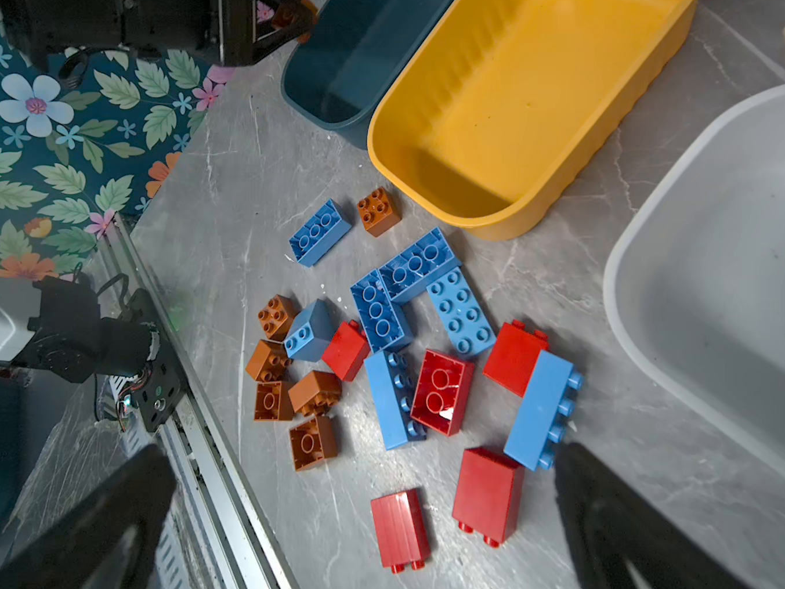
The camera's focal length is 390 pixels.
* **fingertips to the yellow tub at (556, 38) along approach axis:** 31.5 cm
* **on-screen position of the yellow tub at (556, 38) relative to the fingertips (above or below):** above
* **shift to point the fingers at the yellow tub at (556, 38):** right 17.4 cm / up 8.5 cm
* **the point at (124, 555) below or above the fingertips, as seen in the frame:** below
